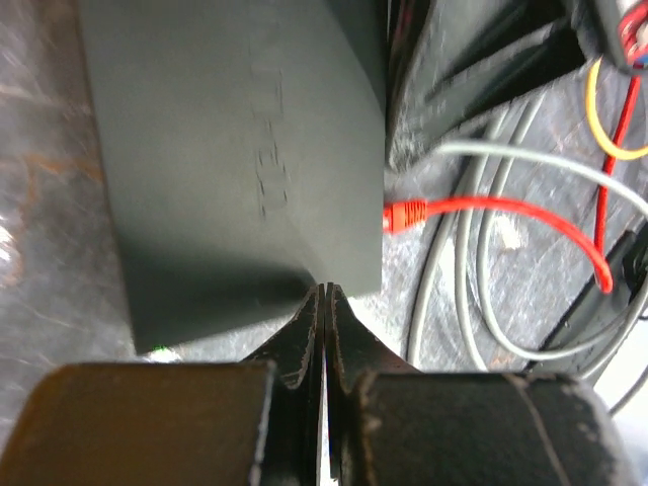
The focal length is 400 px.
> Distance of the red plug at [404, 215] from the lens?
The depth is 7.2 in.
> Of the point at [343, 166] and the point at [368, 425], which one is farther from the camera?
It would be the point at [343, 166].
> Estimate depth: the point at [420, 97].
The depth is 5.6 in.
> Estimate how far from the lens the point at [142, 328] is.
It's roughly 4.9 in from the lens.
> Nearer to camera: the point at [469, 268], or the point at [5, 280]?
The point at [5, 280], it seems.
